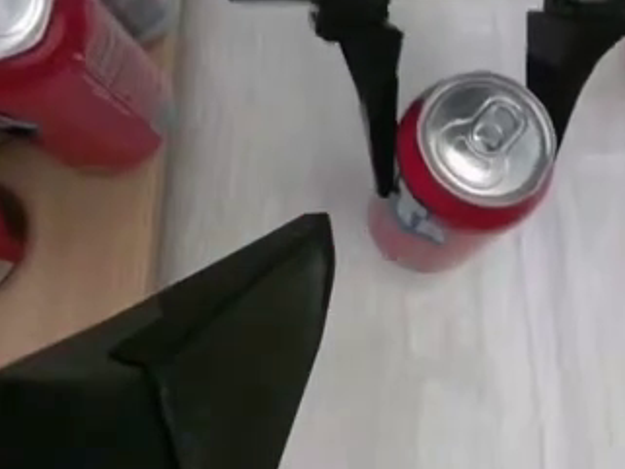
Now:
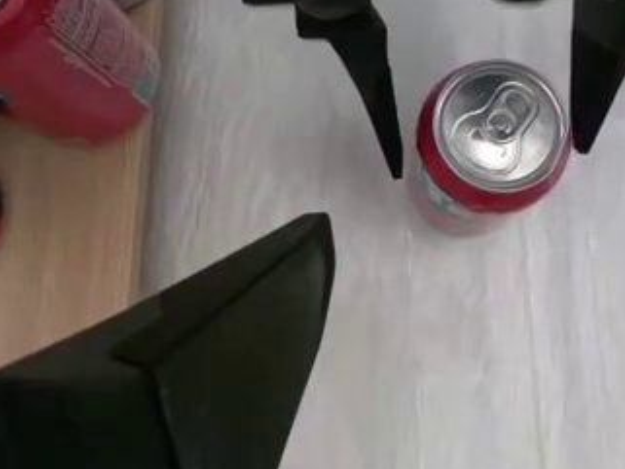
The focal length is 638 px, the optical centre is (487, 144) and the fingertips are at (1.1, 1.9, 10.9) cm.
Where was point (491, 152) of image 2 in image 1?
[477, 165]
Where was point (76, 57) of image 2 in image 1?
[103, 90]
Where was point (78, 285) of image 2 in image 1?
[94, 306]
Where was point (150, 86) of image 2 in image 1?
[166, 119]
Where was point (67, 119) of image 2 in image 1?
[91, 148]
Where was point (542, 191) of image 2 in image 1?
[530, 207]
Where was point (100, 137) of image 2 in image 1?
[119, 165]
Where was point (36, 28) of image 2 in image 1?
[69, 63]
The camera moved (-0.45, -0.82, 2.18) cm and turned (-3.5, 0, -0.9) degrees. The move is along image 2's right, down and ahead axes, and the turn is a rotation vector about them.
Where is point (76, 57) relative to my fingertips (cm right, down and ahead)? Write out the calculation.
Same point in image 1: (103, 90)
Lens distortion: small
With the camera's turn undone = (103, 90) rotated by (3.5, 0, 0.9) degrees = (101, 44)
Shift in x = 101 − 76 = 25 px
Pixels from centre = 101 − 487 = -386 px
Depth = (focal length × move right − pixels from centre × move ahead) / shift = (638 × (-0.45) − (-386) × 2.18) / 25 = (-287.1 − (-841.48)) / 25 = 554.38 / 25 = 22.2 cm
Right of the camera ≈ -14.5 cm
Down from the camera ≈ -3.1 cm
Offset = (right, down, depth) − fingertips = (-14.5, -3.1, 22.2) − (1.1, 1.9, 10.9) = (-15.6, -5.0, 11.3) cm
Between the fingers? no
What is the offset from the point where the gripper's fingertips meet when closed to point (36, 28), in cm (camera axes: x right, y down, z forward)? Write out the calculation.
Same point in image 1: (69, 63)
Lens distortion: small
With the camera's turn undone = (69, 63) rotated by (3.5, 0, 0.9) degrees = (66, 16)
Shift in x = 66 − 36 = 30 px
Pixels from centre = 66 − 487 = -421 px
Depth = (focal length × move right − pixels from centre × move ahead) / shift = (638 × (-0.45) − (-421) × 2.18) / 30 = (-287.1 − (-917.78)) / 30 = 630.68 / 30 = 21.0 cm
Right of the camera ≈ -15.1 cm
Down from the camera ≈ -3.9 cm
Offset = (right, down, depth) − fingertips = (-15.1, -3.9, 21.0) − (1.1, 1.9, 10.9) = (-16.2, -5.8, 10.1) cm
Between the fingers? no
